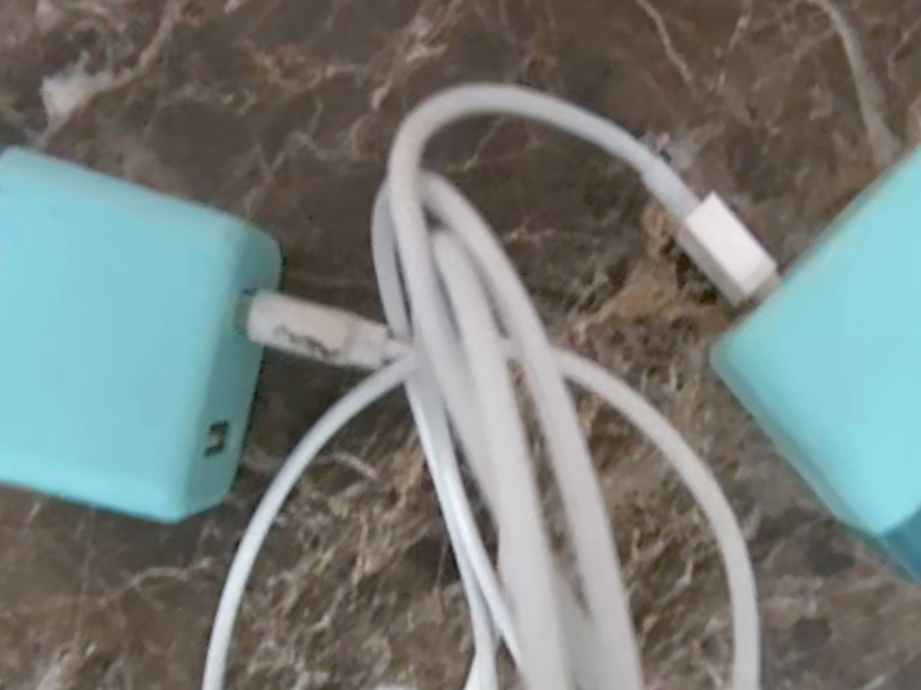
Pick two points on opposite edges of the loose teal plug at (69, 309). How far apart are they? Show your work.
True size ≈ 4.1 cm
Endpoints: (25, 488), (104, 175)
Size in the image = √((104 - 25)² + (488 - 175)²) = 323 px
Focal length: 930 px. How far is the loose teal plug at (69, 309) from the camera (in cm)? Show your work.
Depth = focal length × true size / size in the image = 930 × 4.1 / 323 = 11.8 cm
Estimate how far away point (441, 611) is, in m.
0.151
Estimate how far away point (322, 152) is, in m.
0.147
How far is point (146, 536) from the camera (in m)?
0.151
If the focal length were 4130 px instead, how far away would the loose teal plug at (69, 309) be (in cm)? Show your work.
Depth = focal length × true size / size in the image = 4130 × 4.1 / 323 = 52.4 cm
